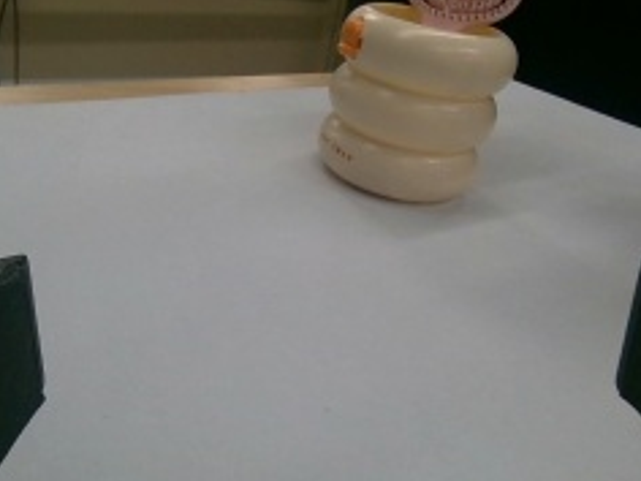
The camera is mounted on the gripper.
**Distance from camera to the point at (x=129, y=33): does it exceed 300 cm? Reply YES or NO.**
NO.

**How far into the scene is the point at (x=359, y=202), counting from the camera?**
35.8 cm.

**what depth is the point at (x=435, y=389) at**
22.8 cm.

**Which of these two is further from the camera: the point at (x=148, y=120), the point at (x=101, y=428)?**
The point at (x=148, y=120).

**distance camera the point at (x=142, y=161)**
34.8 cm.

**distance from camera to the point at (x=229, y=235)?**
29.5 cm.

**Kindly provide the distance between the point at (x=229, y=235) and the point at (x=142, y=161).**
9.2 cm.

